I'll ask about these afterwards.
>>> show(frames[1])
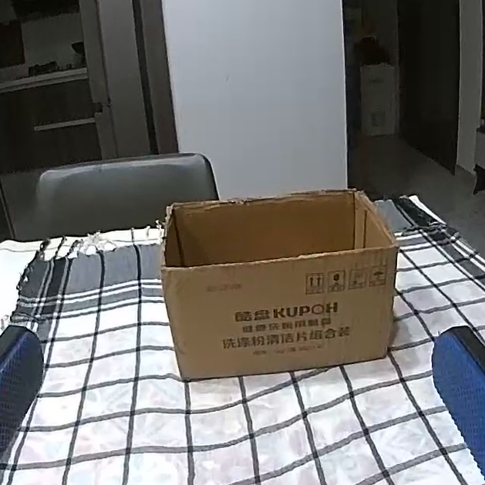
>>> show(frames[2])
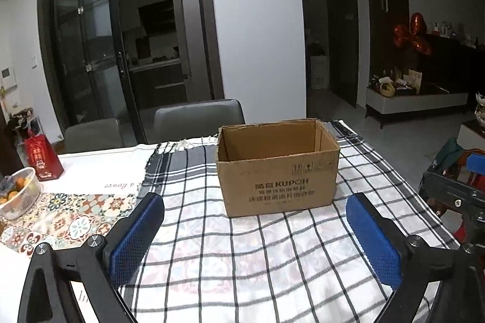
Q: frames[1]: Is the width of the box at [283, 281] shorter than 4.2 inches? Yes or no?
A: No
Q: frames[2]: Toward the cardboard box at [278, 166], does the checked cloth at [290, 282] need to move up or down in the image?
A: Up
